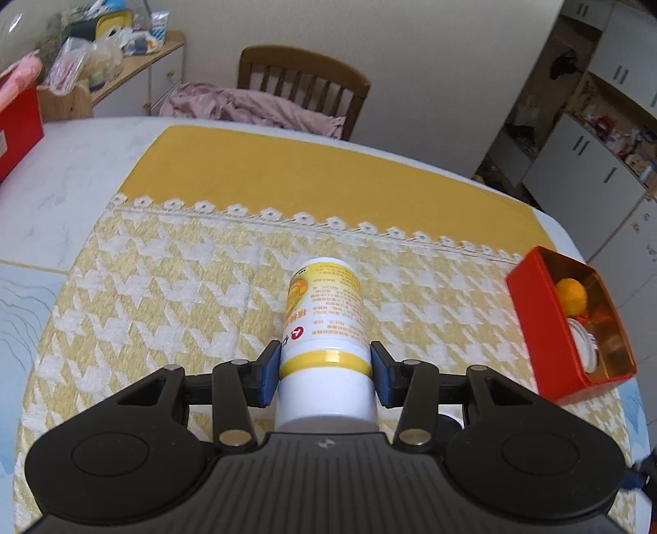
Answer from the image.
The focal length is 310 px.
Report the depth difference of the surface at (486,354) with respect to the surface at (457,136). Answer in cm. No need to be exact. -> -86 centimetres
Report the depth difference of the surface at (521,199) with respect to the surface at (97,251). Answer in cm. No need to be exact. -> 211 centimetres
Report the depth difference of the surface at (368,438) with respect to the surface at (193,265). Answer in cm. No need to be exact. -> -19 centimetres
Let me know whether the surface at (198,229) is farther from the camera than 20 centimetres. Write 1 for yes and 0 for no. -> 1
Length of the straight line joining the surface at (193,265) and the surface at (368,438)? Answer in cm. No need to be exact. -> 23 centimetres
